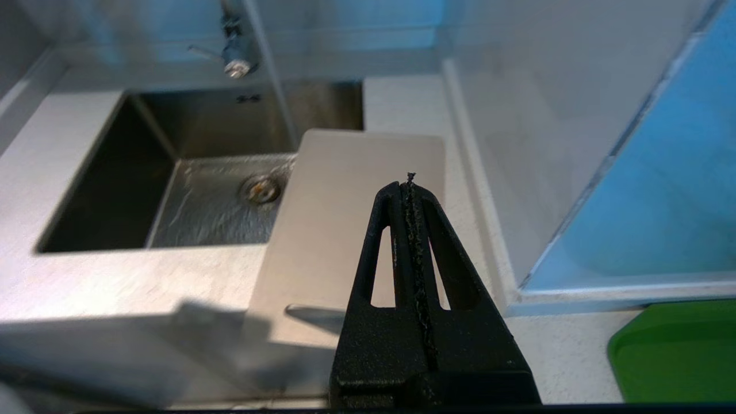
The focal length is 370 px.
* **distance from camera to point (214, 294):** 20.4 inches
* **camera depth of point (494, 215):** 20.1 inches
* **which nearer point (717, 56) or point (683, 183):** Point (717, 56)
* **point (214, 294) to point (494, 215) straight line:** 16.0 inches
